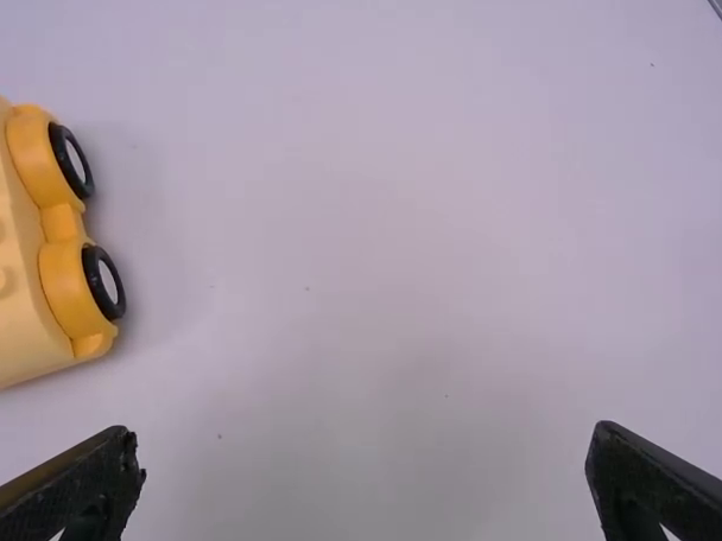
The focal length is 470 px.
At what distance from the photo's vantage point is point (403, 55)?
22.0 centimetres

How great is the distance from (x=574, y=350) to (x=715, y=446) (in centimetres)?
7.3

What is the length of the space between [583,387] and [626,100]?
0.484 ft

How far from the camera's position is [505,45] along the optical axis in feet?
0.76

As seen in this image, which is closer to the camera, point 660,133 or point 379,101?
point 379,101

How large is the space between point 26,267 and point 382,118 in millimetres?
147

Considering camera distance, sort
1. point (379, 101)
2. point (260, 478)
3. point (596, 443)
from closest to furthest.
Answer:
point (596, 443) < point (260, 478) < point (379, 101)

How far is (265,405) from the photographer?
0.556 ft

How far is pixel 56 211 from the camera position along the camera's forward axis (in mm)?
154

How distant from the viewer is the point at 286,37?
0.694 ft

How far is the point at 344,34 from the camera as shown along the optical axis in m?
0.22

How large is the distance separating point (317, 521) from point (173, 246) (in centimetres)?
11.5

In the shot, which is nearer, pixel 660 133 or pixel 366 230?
pixel 366 230

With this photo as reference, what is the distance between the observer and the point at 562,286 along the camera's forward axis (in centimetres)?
20.2

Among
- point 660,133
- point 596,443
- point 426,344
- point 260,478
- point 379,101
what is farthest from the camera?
point 660,133

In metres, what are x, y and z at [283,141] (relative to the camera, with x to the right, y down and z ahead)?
(-0.033, -0.054, 0.198)

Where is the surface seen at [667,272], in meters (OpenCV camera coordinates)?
(0.141, 0.001, 0.212)

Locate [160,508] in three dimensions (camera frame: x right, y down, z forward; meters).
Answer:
(-0.068, 0.081, 0.155)

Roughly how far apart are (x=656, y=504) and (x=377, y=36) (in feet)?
0.70

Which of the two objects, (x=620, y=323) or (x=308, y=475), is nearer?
(x=308, y=475)

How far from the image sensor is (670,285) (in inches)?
8.30

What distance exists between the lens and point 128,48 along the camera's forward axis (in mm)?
198

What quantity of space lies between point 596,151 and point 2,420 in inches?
10.52
